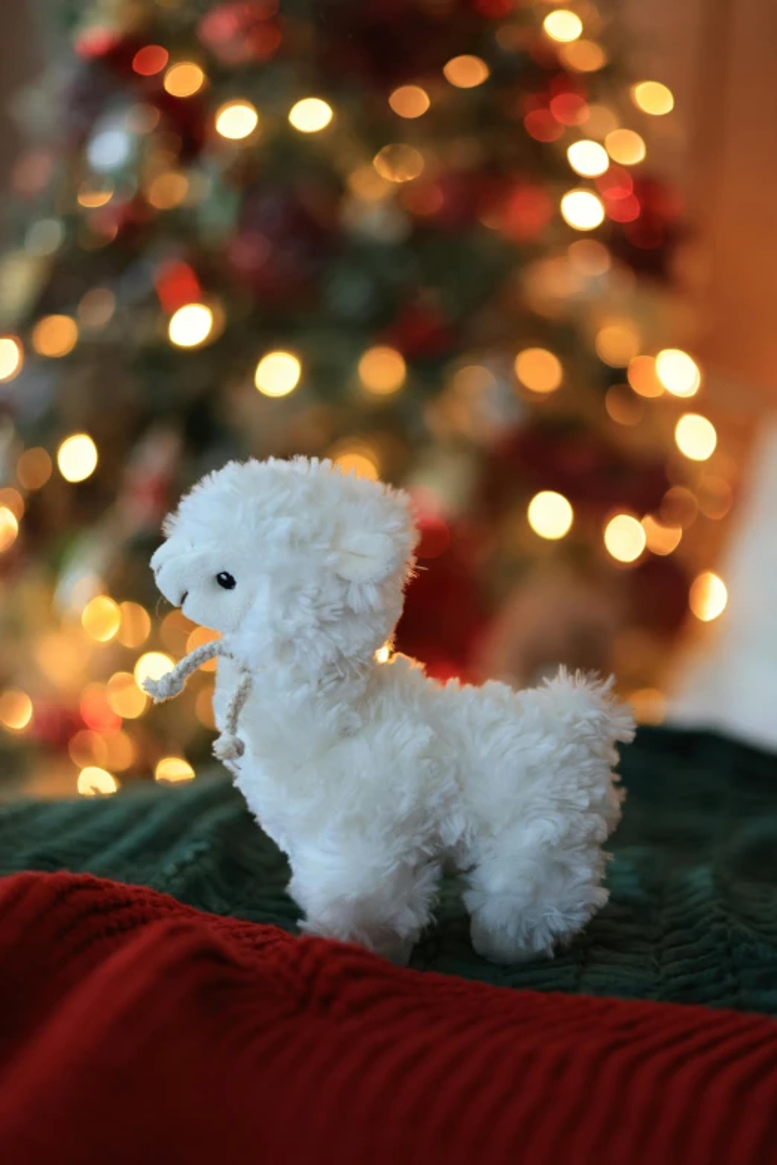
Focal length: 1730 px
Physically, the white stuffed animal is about 7.1in in length.
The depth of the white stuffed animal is 21.2in.
